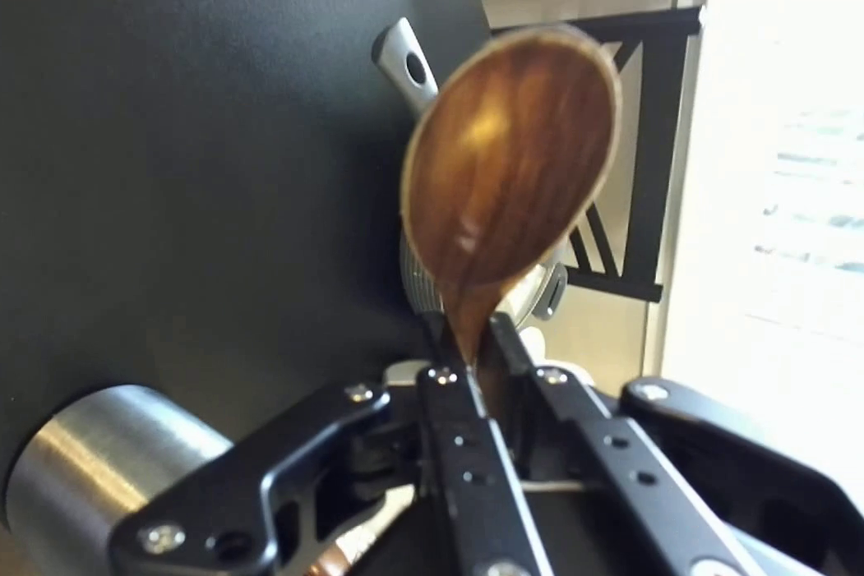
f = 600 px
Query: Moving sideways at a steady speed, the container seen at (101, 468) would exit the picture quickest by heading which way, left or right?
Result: left
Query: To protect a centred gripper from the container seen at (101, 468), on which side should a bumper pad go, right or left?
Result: left
